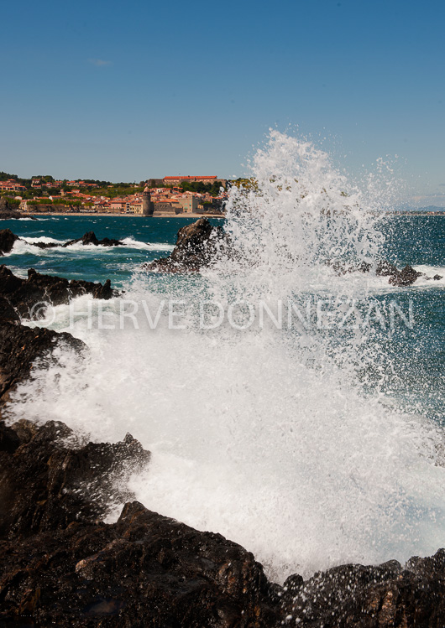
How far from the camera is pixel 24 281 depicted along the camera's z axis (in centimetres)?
1571

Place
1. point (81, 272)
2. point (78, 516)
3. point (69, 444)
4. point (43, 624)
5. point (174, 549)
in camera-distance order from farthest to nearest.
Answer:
point (81, 272)
point (69, 444)
point (78, 516)
point (174, 549)
point (43, 624)

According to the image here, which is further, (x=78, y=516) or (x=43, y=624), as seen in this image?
(x=78, y=516)

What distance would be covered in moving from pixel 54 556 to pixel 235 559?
1592mm

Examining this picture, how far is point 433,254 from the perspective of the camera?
4225 cm

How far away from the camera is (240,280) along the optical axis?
672 inches

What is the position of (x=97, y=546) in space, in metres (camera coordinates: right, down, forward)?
(-1.14, 2.13, 4.30)

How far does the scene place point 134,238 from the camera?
56125mm

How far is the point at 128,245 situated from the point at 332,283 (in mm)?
26028

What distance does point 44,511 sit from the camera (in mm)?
5480

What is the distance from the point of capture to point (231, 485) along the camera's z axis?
236 inches

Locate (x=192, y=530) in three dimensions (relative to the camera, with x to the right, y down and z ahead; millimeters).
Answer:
(-294, 2137, 4629)

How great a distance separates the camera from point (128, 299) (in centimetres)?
1606

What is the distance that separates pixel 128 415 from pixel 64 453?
1.69 m

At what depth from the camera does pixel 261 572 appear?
414cm

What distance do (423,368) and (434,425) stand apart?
143 inches

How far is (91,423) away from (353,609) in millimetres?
4822

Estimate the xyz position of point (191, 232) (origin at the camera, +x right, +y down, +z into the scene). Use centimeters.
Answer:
(-197, -523, 3014)

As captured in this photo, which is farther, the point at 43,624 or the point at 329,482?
the point at 329,482

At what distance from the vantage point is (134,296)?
16.8 metres

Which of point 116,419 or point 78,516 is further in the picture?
point 116,419

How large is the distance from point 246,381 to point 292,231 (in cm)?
532

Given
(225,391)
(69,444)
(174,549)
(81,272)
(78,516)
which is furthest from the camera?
(81,272)
